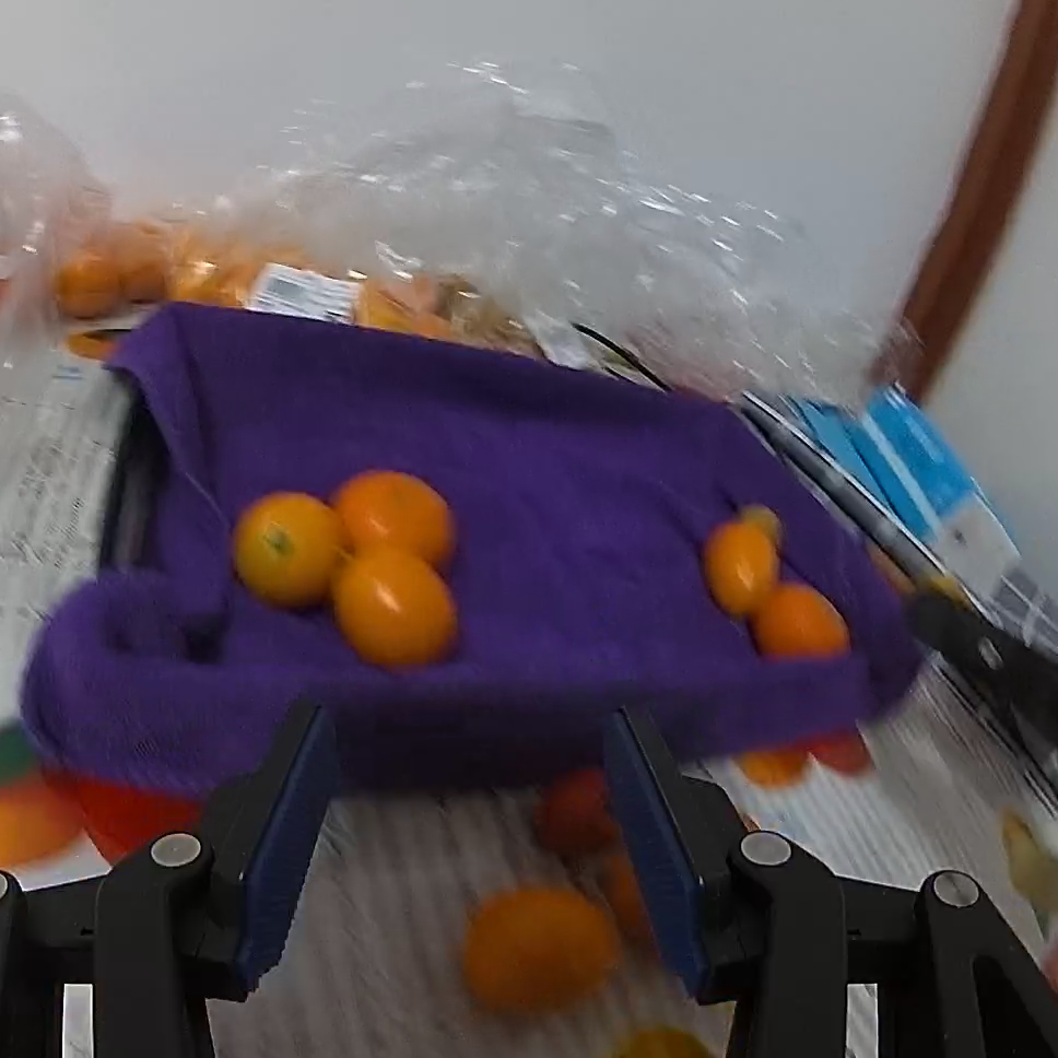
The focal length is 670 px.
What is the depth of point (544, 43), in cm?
37.1
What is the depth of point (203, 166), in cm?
35.7
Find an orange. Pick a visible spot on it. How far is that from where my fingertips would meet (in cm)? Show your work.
Where the fingertips would meet: at (467, 721), depth ≈ 13.1 cm
Orange: at (290, 537), depth ≈ 18.0 cm
Forward = object depth − fingertip depth = 18.0 − 13.1 = 4.9 cm
Right of the fingertips ≈ -4.9 cm
Down from the fingertips ≈ -3.7 cm
Straight-line distance = √(forward² + right² + down²) = √(4.9² + (-4.9)² + (-3.7)²) = 7.9 cm
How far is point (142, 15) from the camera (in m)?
0.282
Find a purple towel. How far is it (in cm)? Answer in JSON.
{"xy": [587, 493], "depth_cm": 31.2}
